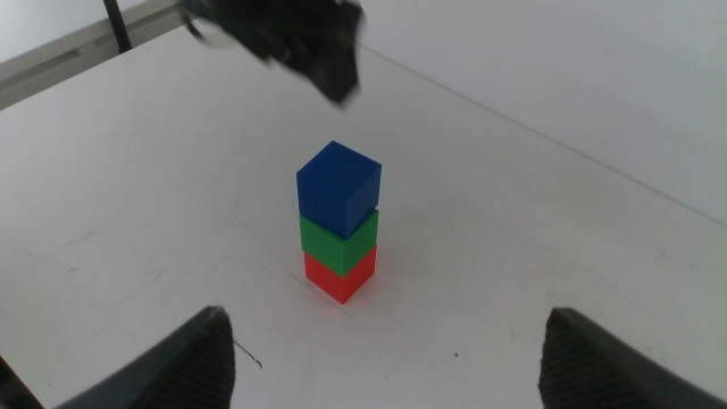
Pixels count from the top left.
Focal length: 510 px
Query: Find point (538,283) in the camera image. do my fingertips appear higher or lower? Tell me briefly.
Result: The fingertips are lower in the camera image.
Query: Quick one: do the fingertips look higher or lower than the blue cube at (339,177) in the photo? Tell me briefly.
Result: The fingertips are lower in the photo.
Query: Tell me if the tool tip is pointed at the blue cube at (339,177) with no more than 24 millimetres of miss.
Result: no
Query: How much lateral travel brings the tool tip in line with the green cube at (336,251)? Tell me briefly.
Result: Probably 29 millimetres left.
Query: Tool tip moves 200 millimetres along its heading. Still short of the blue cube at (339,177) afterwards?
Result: yes
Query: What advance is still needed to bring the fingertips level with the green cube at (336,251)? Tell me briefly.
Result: About 304 millimetres along the axis.
